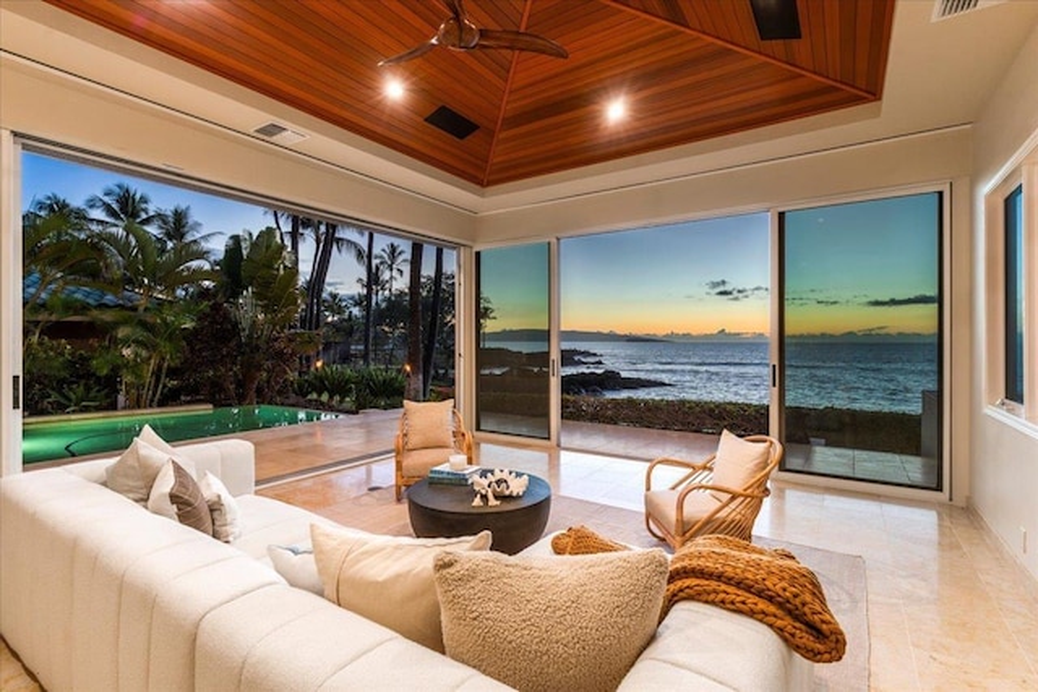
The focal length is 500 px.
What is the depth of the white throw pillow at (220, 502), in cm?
216.2
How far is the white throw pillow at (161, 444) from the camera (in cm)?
240.0
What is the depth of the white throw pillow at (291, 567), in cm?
138.8
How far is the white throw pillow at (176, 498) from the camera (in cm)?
197.6
